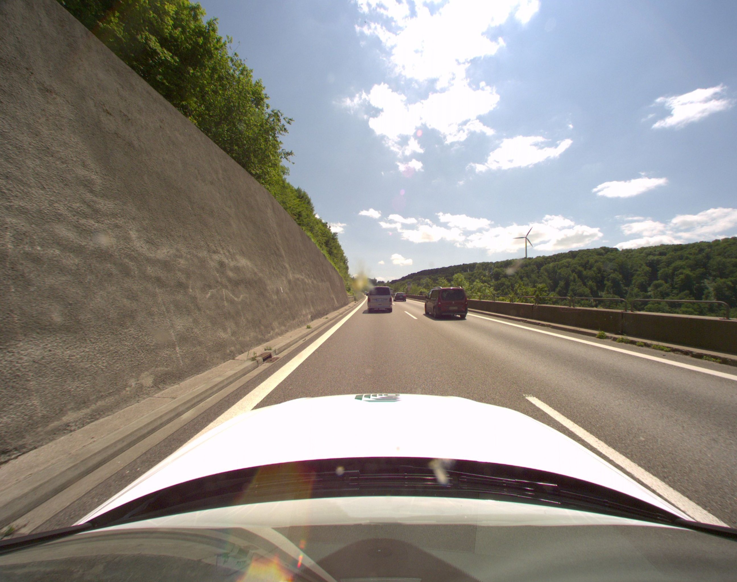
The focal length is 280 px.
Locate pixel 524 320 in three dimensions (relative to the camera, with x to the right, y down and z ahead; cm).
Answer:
(731, 147, 1333)

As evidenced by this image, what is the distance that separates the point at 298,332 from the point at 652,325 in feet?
34.8

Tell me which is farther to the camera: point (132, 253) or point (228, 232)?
point (228, 232)

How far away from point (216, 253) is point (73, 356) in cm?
382

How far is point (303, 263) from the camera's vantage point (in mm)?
14740

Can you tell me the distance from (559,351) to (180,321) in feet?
27.2

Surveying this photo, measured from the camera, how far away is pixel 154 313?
4.23m

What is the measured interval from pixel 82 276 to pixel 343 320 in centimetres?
1135

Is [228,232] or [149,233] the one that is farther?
[228,232]

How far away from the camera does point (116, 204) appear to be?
4.18 metres

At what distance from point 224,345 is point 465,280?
48.3 meters

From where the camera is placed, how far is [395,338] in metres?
9.00

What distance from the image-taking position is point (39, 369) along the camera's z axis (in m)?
2.71

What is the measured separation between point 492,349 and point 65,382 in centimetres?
773

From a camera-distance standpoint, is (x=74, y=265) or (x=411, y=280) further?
(x=411, y=280)

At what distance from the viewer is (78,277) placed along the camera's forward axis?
3.31 metres

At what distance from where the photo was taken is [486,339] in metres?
8.75

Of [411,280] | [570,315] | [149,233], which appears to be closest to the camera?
[149,233]

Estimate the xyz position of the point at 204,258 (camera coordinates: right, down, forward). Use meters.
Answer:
(-3.66, -0.65, 5.95)

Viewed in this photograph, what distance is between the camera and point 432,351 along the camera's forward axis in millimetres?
7081

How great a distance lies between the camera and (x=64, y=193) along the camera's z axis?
345 cm

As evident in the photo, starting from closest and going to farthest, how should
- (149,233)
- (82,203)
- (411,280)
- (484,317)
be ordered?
(82,203)
(149,233)
(484,317)
(411,280)

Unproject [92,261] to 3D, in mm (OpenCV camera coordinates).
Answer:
(-3580, -353, 3512)
